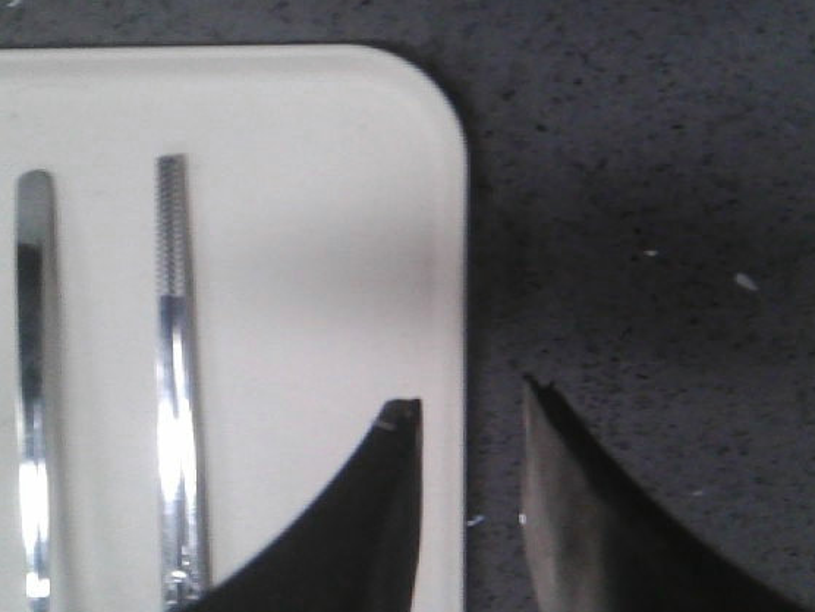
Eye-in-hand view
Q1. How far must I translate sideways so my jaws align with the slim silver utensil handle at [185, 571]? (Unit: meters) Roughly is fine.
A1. Left by 0.09m

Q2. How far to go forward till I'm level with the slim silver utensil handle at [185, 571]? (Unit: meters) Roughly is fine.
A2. Approximately 0.07m

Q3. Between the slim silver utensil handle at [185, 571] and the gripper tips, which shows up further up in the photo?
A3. The gripper tips

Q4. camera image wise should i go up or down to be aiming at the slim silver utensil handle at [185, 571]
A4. Down

